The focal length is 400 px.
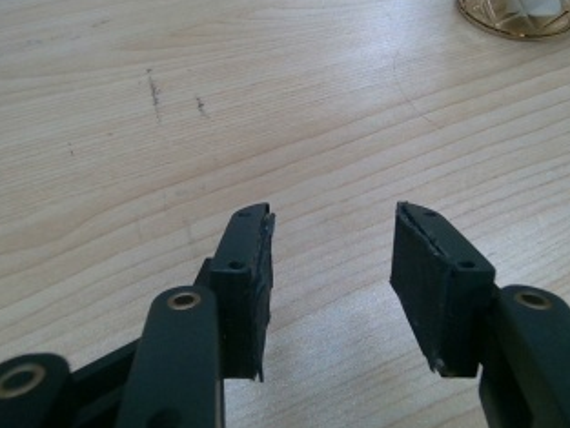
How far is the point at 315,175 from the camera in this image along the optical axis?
0.561 ft

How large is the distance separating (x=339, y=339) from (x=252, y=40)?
0.551 feet

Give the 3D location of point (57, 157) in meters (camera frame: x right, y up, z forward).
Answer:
(-0.105, 0.026, 0.183)

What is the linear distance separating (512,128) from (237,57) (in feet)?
0.467

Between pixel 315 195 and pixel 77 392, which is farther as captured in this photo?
pixel 315 195

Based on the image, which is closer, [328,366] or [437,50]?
[328,366]

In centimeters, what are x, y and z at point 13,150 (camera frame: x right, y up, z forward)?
(-12.8, 3.0, 18.7)

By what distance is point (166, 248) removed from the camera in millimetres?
156

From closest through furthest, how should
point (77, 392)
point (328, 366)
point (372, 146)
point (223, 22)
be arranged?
1. point (77, 392)
2. point (328, 366)
3. point (372, 146)
4. point (223, 22)

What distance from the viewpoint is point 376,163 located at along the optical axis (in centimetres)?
17.3

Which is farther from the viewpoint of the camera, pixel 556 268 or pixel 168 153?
pixel 168 153

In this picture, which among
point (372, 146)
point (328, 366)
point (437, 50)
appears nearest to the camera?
point (328, 366)

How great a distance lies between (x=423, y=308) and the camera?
85mm

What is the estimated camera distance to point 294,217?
0.160 meters

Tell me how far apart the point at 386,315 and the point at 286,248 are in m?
0.044

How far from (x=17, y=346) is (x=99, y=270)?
0.036 meters

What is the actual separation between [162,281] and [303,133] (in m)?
0.090

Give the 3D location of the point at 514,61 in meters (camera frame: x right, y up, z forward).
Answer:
(0.120, 0.080, 0.203)

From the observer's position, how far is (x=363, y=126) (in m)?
0.184

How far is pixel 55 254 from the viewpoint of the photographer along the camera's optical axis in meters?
0.157

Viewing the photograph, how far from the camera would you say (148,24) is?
23.3 cm

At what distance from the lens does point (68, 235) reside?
0.530 feet

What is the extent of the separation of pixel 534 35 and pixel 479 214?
4.77 inches
